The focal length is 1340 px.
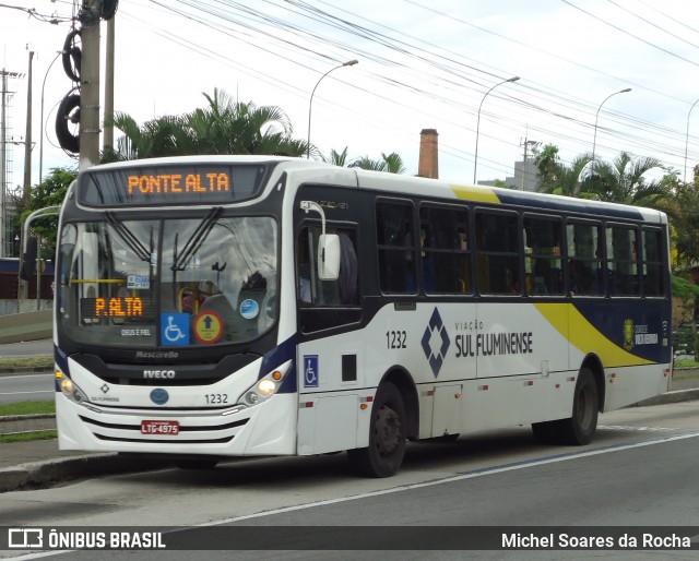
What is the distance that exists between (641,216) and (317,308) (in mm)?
8488

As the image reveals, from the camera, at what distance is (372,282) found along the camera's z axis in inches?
524

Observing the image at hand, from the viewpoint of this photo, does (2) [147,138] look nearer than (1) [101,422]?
No

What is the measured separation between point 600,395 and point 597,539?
29.2 ft

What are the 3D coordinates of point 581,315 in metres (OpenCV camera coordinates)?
(3.04, 0.46, 17.52)

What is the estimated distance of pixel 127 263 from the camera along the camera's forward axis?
1239 cm

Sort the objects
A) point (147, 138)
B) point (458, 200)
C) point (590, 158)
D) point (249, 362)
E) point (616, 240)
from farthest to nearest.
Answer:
point (590, 158) → point (147, 138) → point (616, 240) → point (458, 200) → point (249, 362)

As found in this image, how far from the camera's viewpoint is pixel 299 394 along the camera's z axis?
12.0 meters

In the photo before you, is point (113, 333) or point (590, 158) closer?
point (113, 333)

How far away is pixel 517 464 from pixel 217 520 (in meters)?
5.44

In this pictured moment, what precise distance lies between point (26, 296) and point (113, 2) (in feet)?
174

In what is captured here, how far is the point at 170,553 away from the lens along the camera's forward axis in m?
8.71

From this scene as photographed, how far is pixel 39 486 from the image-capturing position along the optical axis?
1234cm

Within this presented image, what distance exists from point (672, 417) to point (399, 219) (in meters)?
10.1

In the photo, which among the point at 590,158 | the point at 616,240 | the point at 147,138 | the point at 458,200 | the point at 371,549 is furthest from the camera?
the point at 590,158

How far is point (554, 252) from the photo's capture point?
1703 centimetres

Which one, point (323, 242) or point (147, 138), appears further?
point (147, 138)

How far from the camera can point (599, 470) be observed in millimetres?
14117

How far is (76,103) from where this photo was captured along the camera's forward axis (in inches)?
657

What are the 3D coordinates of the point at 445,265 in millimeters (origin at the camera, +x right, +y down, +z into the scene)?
(1043, -161, 14609)

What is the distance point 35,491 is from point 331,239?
3.51 meters

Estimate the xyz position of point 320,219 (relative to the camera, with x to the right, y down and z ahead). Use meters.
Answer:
(-0.27, -0.57, 12.62)

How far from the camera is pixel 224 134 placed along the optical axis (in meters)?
30.4
